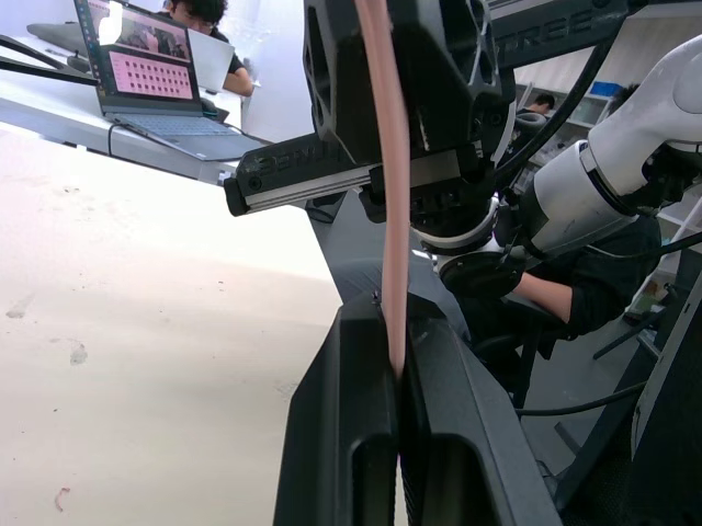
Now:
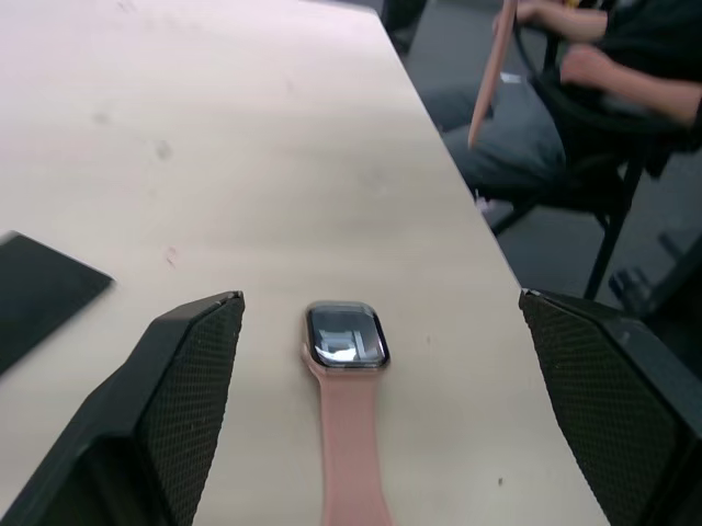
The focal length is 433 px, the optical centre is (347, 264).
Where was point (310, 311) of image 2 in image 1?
out of view
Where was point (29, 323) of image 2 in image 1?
out of view
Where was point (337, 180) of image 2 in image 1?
[256, 393]
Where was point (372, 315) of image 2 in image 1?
out of view
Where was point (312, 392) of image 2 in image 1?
out of view
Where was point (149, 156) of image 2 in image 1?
[61, 362]
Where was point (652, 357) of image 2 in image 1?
on the gripper
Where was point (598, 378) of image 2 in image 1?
on the gripper
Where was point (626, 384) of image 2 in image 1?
on the gripper
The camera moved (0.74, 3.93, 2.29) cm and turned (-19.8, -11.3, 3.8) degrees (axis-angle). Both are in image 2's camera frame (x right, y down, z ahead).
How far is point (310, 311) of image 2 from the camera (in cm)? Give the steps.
Match in image 1: out of view, so can't triangulate
Estimated depth ~ 19.8 cm
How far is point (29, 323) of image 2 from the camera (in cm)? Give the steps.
Match in image 1: out of view, so can't triangulate
Estimated depth ~ 16.9 cm
